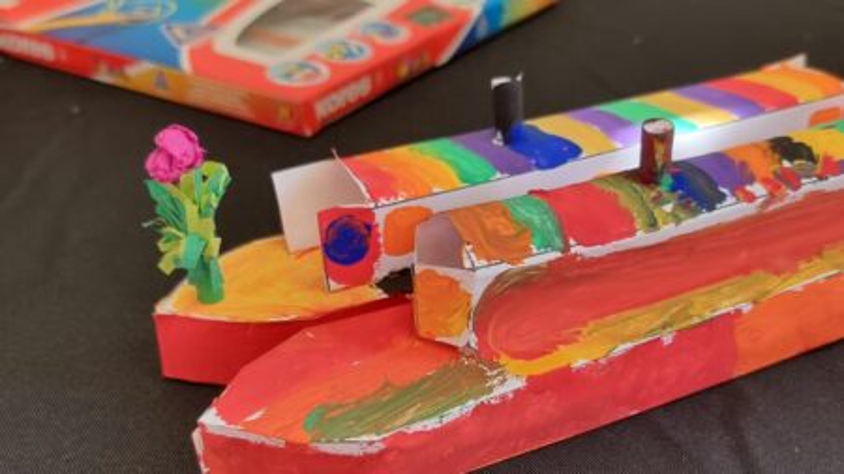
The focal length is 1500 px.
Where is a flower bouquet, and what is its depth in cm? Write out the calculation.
Pixel: (186, 208)
Endpoints: (173, 126), (203, 302)
Apparent size = √((203 - 173)² + (302 - 126)²) = 179 px
True size ≈ 6.0 cm
Distance = focal length · true size / apparent size = 1500 · 6.0 / 179 = 50.3 cm
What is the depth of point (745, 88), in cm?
57.0
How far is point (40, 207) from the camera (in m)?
0.64
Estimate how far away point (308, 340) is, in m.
0.50
